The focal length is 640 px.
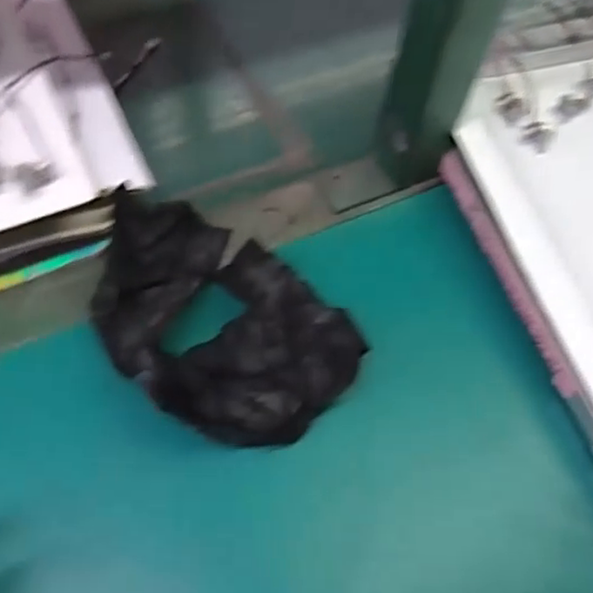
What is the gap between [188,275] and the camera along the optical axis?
45.4cm

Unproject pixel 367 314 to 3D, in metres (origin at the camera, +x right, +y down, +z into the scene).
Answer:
(0.047, 0.013, 0.449)

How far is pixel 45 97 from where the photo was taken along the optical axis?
43.7 cm

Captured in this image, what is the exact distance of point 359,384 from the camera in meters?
0.444

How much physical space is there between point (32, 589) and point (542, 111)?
51.7cm

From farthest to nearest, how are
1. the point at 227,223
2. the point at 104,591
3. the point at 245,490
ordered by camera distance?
the point at 227,223 → the point at 245,490 → the point at 104,591

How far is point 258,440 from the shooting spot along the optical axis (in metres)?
0.393

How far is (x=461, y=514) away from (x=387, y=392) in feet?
0.286

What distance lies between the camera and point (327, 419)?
444 millimetres

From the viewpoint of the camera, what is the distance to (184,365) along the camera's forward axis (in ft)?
1.231

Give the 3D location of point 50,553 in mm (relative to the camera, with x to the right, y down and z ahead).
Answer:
(-154, 161, 382)

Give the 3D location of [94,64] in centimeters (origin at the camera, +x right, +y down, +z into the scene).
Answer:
(-16.7, -19.1, 51.9)

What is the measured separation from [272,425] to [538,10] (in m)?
0.511

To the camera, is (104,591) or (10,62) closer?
(104,591)

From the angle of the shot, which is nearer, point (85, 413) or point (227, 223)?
point (85, 413)

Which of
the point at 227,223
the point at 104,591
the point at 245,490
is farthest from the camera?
the point at 227,223

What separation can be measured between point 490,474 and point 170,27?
0.543 metres

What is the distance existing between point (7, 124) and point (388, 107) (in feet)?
0.876

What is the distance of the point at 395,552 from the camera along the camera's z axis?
41.4cm

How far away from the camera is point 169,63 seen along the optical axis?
696 millimetres

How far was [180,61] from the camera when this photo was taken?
70.1cm

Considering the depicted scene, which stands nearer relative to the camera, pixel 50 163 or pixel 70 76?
pixel 50 163

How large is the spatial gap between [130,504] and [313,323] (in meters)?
0.169
